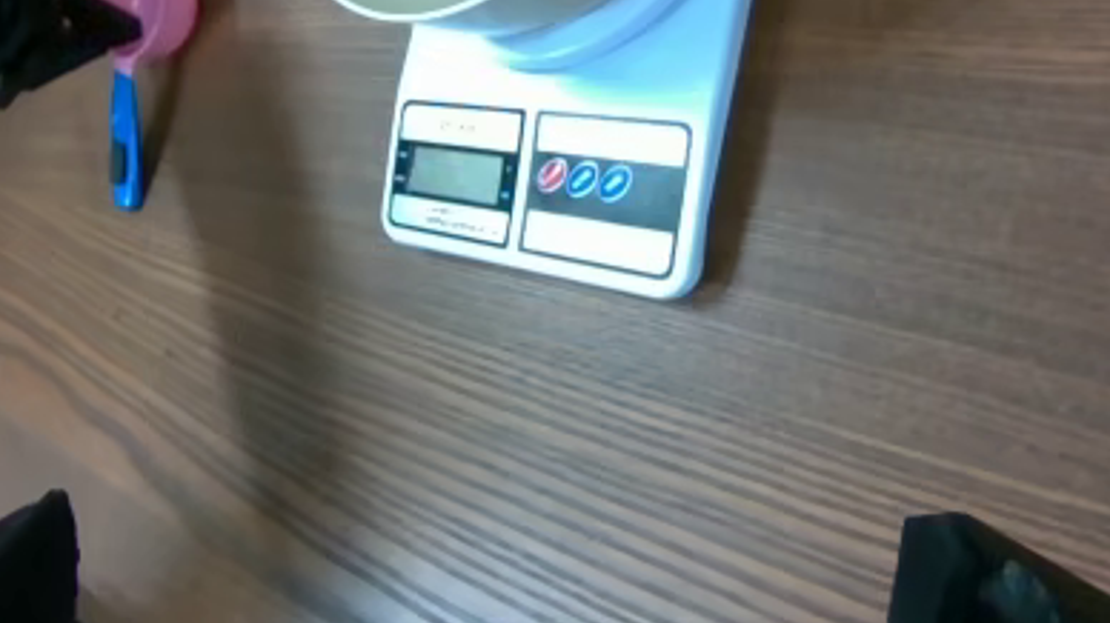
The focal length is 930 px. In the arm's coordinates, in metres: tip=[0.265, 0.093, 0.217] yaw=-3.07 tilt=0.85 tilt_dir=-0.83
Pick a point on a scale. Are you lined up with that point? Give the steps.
Scale: at (556, 141)
Spot straight below the gripper: (941, 462)
Error right in the picture ≈ -0.124 m
Error up in the picture ≈ 0.115 m
Picture right, in the arm's axes = (cos(yaw), sin(yaw)) = (cos(-3.07), sin(-3.07)) = (-0.997, -0.072)
Picture up, in the arm's axes = (-sin(yaw), cos(yaw)) = (0.072, -0.997)
Move = error right × picture right + error up × picture up = -0.124 × (-0.997, -0.072) + 0.115 × (0.072, -0.997) = (0.132, -0.106) m
New position = tip + move = (0.265, 0.093) + (0.132, -0.106) = (0.397, -0.013) m
Length of the move = √(0.132² + (-0.106)²) = 0.169 m
Lined up (within 0.02 m)? 0.169 ≥ 0.02, so no
